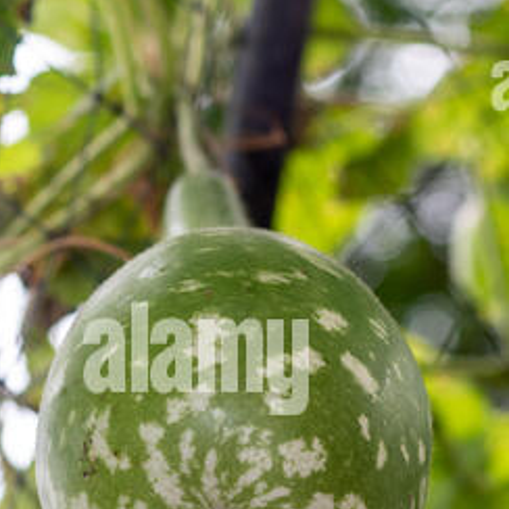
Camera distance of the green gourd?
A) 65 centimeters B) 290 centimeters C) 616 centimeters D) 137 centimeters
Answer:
A
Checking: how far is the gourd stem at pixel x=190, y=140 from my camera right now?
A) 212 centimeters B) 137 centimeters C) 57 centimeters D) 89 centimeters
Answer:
D
